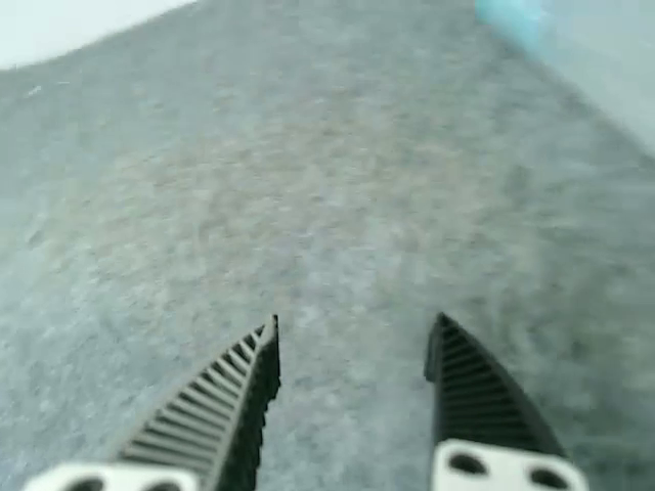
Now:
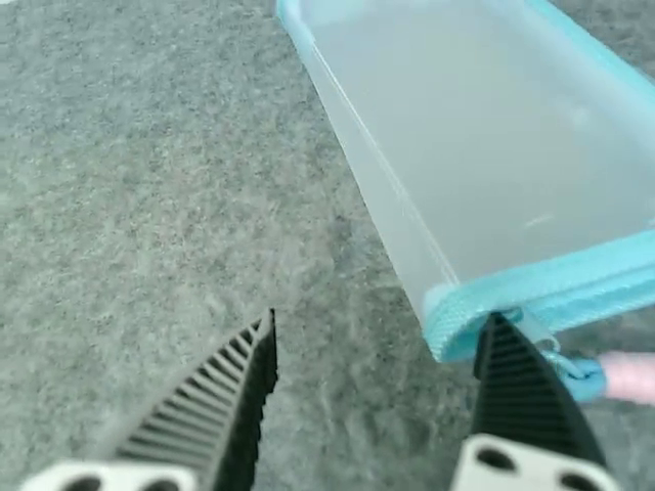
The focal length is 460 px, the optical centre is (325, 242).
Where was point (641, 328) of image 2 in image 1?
out of view
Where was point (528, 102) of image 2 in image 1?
out of view
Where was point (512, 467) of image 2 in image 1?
on the gripper
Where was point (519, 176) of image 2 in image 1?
out of view
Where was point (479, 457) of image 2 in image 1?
on the gripper
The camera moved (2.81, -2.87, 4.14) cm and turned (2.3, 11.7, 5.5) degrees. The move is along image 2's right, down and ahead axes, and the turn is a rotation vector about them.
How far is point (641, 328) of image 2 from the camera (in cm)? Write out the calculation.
In image 1: out of view, so can't triangulate
Estimated depth ≈ 15.7 cm
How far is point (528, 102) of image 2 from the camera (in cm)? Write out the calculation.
In image 1: out of view, so can't triangulate
Estimated depth ≈ 18.6 cm
